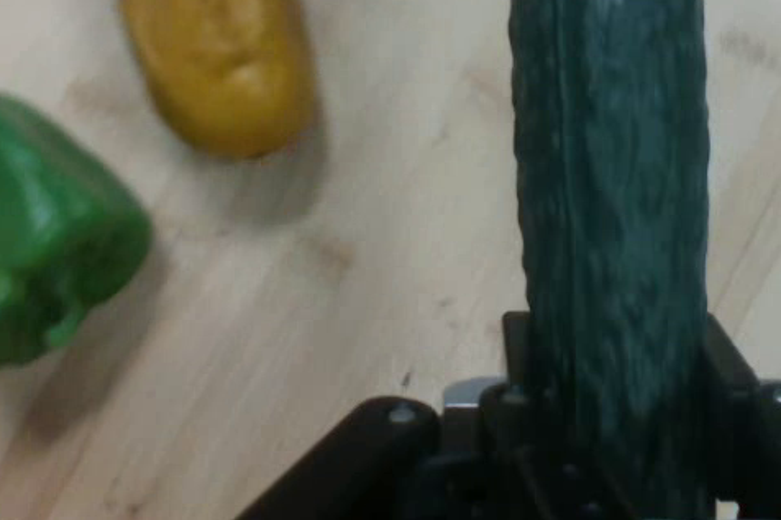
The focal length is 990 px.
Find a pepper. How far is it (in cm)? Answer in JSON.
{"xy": [20, 220], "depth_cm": 28.1}
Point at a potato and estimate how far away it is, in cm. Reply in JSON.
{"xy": [212, 12], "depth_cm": 29.1}
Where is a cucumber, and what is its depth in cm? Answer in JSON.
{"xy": [604, 123], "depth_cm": 14.4}
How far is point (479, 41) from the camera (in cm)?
34.1
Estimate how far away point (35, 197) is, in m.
0.28
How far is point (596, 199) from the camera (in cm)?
14.5
